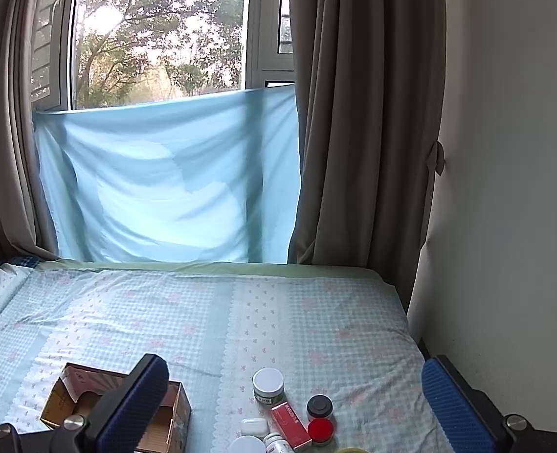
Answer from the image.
[request] Is the red jar at <320, 430> nearer the camera than the white-lidded jar at <269, 384>, or is it the reverse?
[reply] red jar
[request] Is the white round lid at <247, 452> further away from the camera than the white case at <254, 426>?
[reply] no
[request] Give the depth of the black jar at <320, 406> relative to the camera. [centimetres]
[reply] 52.3
[request] Range to the red box at <291, 424> (centimetres)?
[reply] 49.4
[request] Looking at this photo, is the spot at pixel <504, 132> farther from the camera than the spot at pixel <300, 286>?
[reply] no
